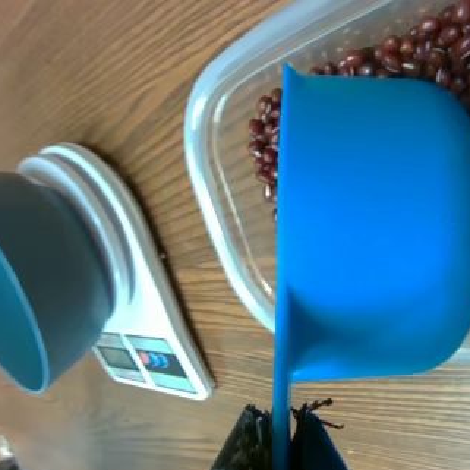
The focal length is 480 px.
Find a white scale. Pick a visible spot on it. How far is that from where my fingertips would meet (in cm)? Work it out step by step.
Where the fingertips would meet: pixel (291, 435), depth ≈ 9.5 cm
White scale: pixel (144, 350), depth ≈ 39.6 cm
Ahead = object depth − fingertip depth = 39.6 − 9.5 = 30.1 cm
Right of the fingertips ≈ -12.3 cm
Down from the fingertips ≈ 4.0 cm
Distance = √(ahead² + right² + down²) = √(30.1² + (-12.3)² + 4.0²) = 32.8 cm
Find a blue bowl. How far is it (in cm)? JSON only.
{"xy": [8, 236], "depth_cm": 27.6}
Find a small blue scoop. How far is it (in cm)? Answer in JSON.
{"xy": [385, 192], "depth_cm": 9.9}
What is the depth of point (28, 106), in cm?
40.1
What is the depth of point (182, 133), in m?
0.294
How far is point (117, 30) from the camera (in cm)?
29.5
